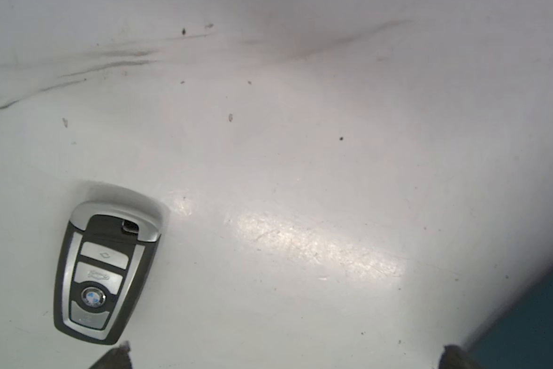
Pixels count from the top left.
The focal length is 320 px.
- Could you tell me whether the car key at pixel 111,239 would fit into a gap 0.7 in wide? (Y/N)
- N
